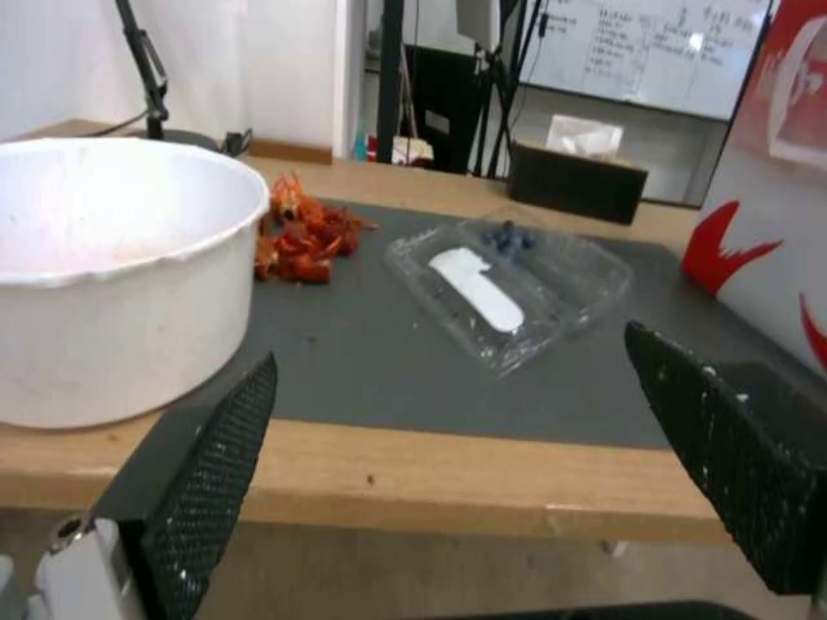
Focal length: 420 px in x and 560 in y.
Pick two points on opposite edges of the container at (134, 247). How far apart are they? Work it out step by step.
Real size ≈ 21.9 cm
Edges: (134, 139), (134, 414)
Size in pixels = 414 − 139 = 275 px
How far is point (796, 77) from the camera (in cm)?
43.6
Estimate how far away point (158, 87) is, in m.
0.633
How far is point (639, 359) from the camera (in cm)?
11.1
